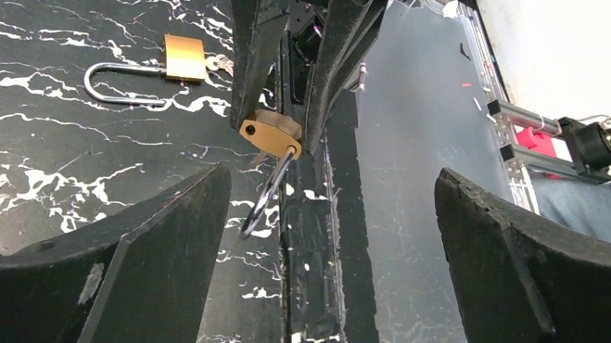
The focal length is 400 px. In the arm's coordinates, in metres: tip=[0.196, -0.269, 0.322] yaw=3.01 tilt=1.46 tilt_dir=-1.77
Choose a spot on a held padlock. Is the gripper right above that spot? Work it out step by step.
Held padlock: pixel (271, 133)
Going straight down, the gripper lands at: (141, 290)
Error right in the image ≈ -0.010 m, ignoring height (the point only appears right of the landing spot because of the viewpoint)
Error up in the image ≈ 0.029 m
Image right, in the arm's axes = (cos(yaw), sin(yaw)) = (cos(3.01), sin(3.01)) = (-0.991, 0.131)
Image up, in the arm's axes = (-sin(yaw), cos(yaw)) = (-0.131, -0.991)
Move = error right × image right + error up × image up = -0.010 × (-0.991, 0.131) + 0.029 × (-0.131, -0.991) = (0.006, -0.030) m
Goal = tip + move = (0.196, -0.269) + (0.006, -0.030) = (0.202, -0.299) m
Distance to move = √(0.006² + (-0.030)²) = 0.031 m
Lined up (within 0.02 m)? 0.031 ≥ 0.02, so no
